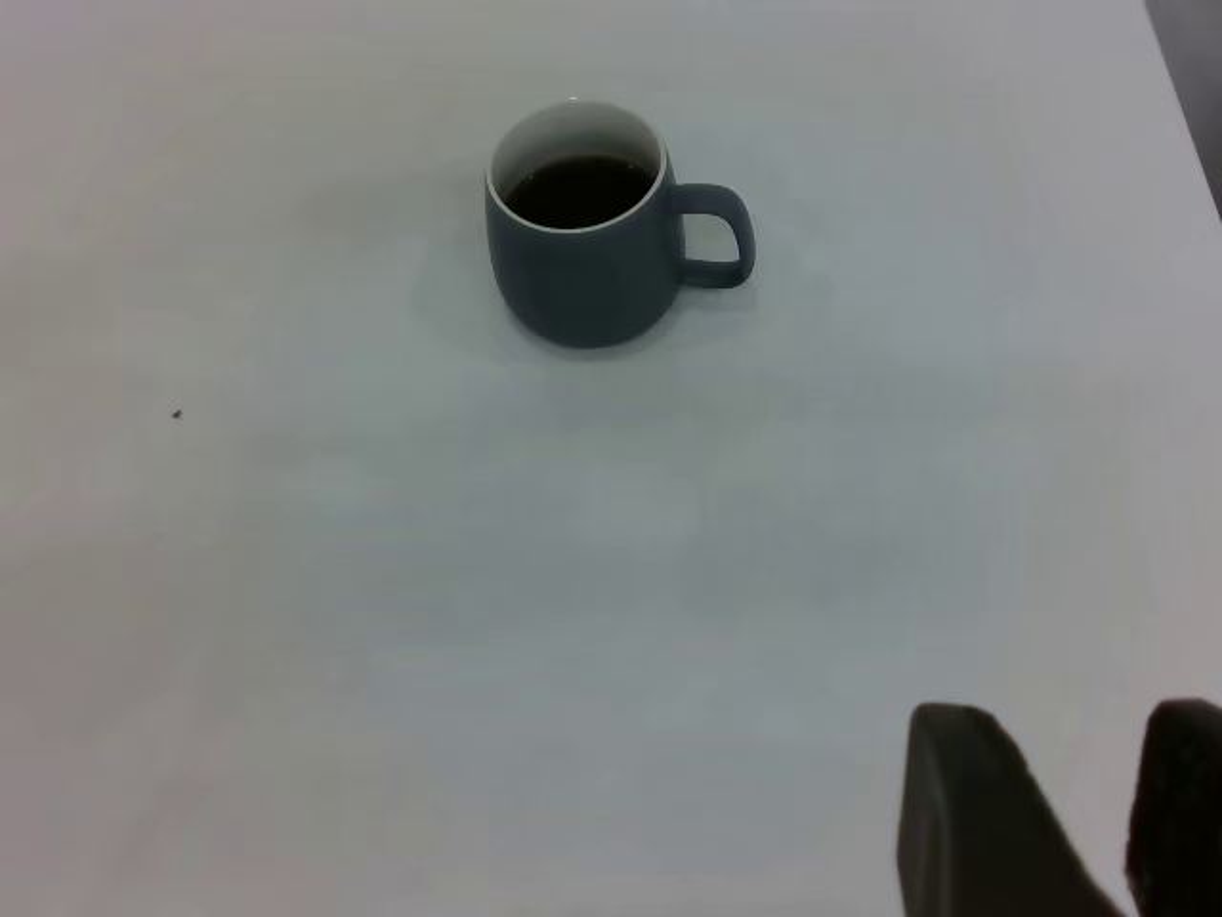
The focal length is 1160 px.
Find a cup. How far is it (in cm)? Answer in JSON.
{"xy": [583, 268], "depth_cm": 50.2}
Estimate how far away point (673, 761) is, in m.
0.459
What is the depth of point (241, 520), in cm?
52.7
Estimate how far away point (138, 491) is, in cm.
53.8
